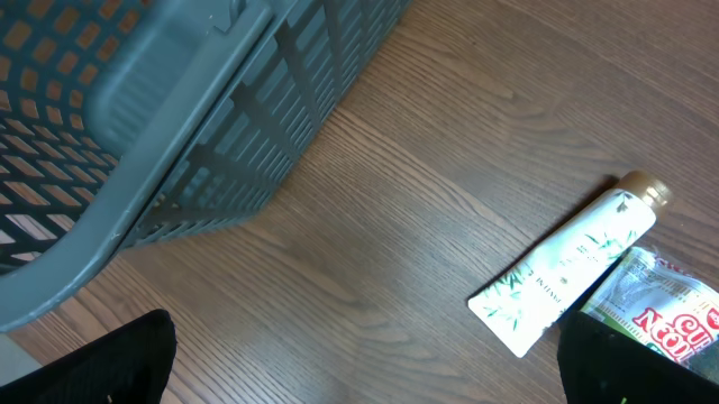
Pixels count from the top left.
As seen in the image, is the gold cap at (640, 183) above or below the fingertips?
Above.
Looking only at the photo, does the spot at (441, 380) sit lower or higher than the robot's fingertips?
Lower.
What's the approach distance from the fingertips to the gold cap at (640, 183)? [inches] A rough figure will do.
10 in.
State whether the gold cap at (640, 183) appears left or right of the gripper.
Right.
